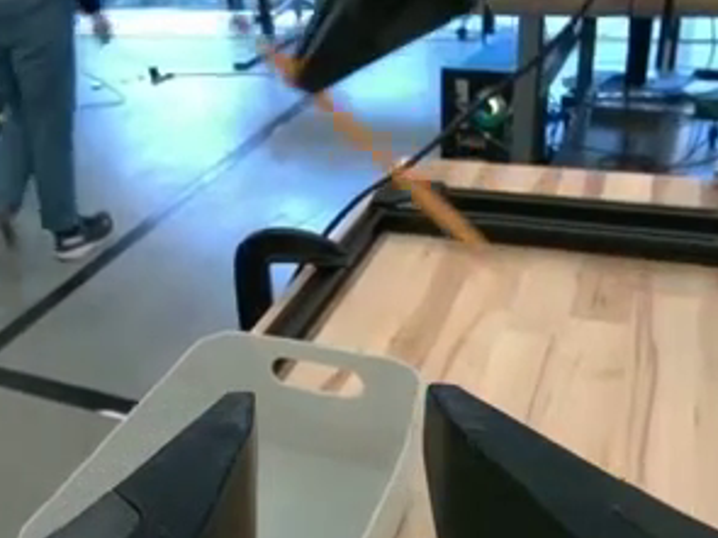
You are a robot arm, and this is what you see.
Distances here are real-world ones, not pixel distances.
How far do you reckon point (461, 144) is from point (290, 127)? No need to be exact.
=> Straight line: 1.2 m.
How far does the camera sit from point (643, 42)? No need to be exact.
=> 3.3 m or so.
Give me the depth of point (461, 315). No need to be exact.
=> Somewhere near 0.6 m.
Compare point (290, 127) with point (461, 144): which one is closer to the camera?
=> Point (461, 144) is in front.
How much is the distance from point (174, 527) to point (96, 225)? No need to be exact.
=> About 2.8 m apart.
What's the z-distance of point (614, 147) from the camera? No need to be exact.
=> Approximately 2.9 m.
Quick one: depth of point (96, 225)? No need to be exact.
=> It's roughly 2.7 m from the lens.
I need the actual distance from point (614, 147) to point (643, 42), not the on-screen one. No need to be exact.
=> I get 0.6 m.
